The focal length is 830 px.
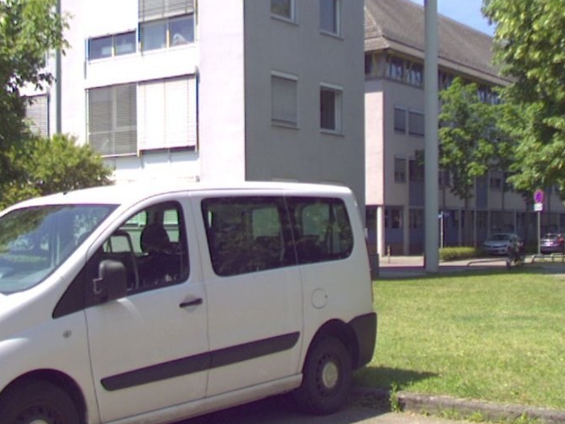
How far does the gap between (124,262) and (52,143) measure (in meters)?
18.3

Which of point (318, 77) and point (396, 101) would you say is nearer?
point (318, 77)

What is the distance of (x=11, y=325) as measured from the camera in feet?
15.1

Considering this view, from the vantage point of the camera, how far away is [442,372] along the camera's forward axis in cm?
822

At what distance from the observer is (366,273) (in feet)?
24.7

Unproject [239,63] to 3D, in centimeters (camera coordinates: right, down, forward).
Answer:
(-125, -404, 2344)

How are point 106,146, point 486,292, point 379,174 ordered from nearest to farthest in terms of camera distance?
point 486,292, point 106,146, point 379,174

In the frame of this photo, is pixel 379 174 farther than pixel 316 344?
Yes

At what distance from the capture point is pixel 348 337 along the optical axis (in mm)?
7354

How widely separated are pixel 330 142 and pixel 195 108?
201 inches

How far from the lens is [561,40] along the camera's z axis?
44.1ft

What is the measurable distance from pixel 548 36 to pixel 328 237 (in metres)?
7.80

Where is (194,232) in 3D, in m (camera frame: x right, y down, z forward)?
(-0.64, 0.15, 5.92)

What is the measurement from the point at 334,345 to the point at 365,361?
0.42 meters

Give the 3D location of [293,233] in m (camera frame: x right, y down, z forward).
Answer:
(0.08, 0.17, 6.81)

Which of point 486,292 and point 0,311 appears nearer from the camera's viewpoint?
point 0,311

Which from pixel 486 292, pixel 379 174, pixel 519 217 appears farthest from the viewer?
pixel 519 217

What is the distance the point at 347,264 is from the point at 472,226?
185 feet

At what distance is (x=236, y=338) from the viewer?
6.05 m

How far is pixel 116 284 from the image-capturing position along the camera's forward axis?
16.9 ft

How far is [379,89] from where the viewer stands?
2013 inches

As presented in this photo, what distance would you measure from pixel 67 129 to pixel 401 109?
99.6 ft

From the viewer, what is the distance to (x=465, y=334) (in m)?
11.9
